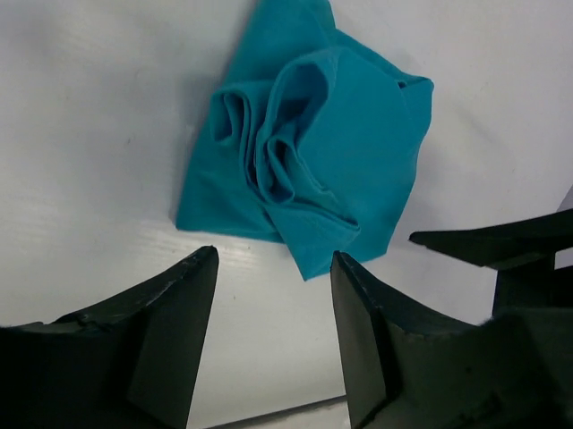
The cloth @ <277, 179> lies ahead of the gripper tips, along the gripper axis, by 60 mm.
